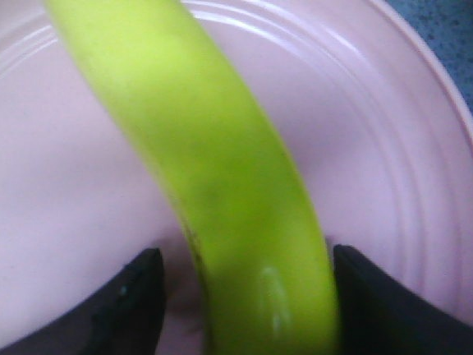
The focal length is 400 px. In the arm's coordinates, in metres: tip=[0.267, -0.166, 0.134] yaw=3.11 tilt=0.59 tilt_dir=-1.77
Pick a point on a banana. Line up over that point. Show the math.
Banana: pixel (231, 213)
Going straight down, the gripper lands at: (246, 296)
Offset right in the picture ≈ -0.009 m
Offset up in the picture ≈ 0.020 m
Picture right, in the arm's axes = (cos(yaw), sin(yaw)) = (cos(3.11), sin(3.11)) = (-1.000, 0.032)
Picture up, in the arm's axes = (-sin(yaw), cos(yaw)) = (-0.032, -1.000)
Move = offset right * picture right + offset up * picture up = -0.009 * (-1.000, 0.032) + 0.020 * (-0.032, -1.000) = (0.008, -0.020) m
Target = tip + move = (0.267, -0.166) + (0.008, -0.020) = (0.275, -0.186) m
Distance to move = sqrt(0.008^2 + (-0.020)^2) = 0.022 m
Lined up to begin with (within 0.02 m)? 0.022 >= 0.02, so no
